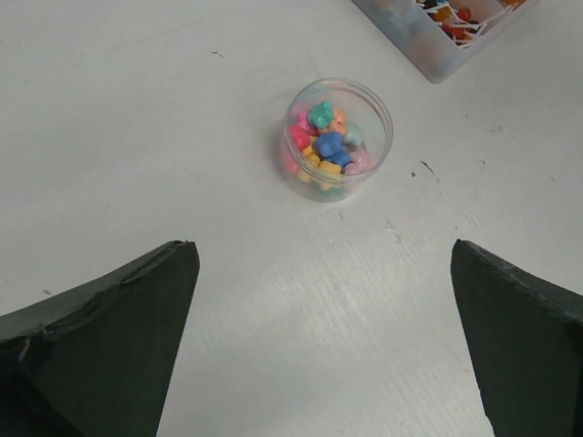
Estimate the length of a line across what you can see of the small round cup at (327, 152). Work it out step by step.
Real span ≈ 9.9 cm
Opposite edges: (306, 195), (361, 84)
Span in pixels = √((361 - 306)² + (195 - 84)²) = 124 px
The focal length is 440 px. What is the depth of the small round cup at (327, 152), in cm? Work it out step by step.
Depth = focal length × real span / span in pixels = 440 × 9.9 / 124 = 35.1 cm
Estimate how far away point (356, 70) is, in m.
0.42
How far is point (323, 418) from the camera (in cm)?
32.5
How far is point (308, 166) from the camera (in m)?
0.32
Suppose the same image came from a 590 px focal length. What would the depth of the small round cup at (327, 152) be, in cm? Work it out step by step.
Depth = focal length × real span / span in pixels = 590 × 9.9 / 124 = 47.1 cm
